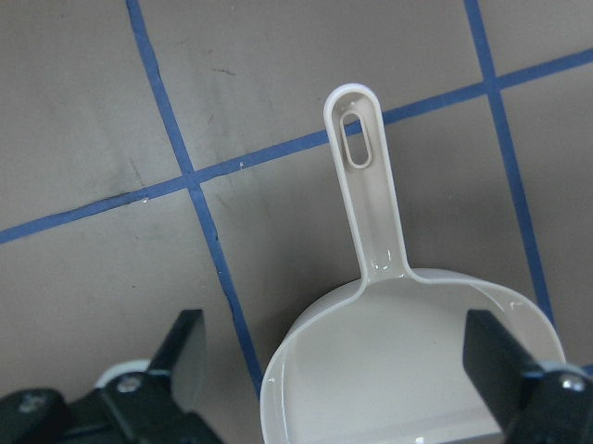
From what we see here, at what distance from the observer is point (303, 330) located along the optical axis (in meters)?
0.34

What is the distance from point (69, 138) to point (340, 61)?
0.709 ft

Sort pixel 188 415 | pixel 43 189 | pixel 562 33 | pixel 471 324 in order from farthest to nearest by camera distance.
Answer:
1. pixel 43 189
2. pixel 562 33
3. pixel 471 324
4. pixel 188 415

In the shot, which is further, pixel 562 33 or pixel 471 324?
pixel 562 33

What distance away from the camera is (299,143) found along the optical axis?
32.4 centimetres

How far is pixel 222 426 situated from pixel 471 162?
286 millimetres

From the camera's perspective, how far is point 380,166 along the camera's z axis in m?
0.32

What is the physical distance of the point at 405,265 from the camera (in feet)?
1.08

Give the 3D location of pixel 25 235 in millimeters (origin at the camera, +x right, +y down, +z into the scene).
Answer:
(-219, 12, 341)

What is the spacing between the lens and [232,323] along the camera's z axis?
0.34 m

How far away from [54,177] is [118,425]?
0.993 feet

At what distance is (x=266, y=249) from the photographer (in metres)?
0.33

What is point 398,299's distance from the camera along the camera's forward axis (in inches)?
13.09

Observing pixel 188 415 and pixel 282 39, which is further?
pixel 282 39

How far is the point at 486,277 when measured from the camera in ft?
1.08

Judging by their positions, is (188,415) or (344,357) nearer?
(188,415)

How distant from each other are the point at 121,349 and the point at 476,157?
1.036 ft

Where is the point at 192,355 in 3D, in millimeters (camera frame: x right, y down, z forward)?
(-31, 39, 123)

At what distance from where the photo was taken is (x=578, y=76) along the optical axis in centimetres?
31.4

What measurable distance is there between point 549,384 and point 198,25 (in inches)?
12.41

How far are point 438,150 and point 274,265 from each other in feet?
0.50

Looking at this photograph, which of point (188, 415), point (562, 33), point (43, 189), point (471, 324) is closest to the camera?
point (188, 415)

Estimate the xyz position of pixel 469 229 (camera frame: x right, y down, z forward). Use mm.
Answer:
(128, 7, 326)
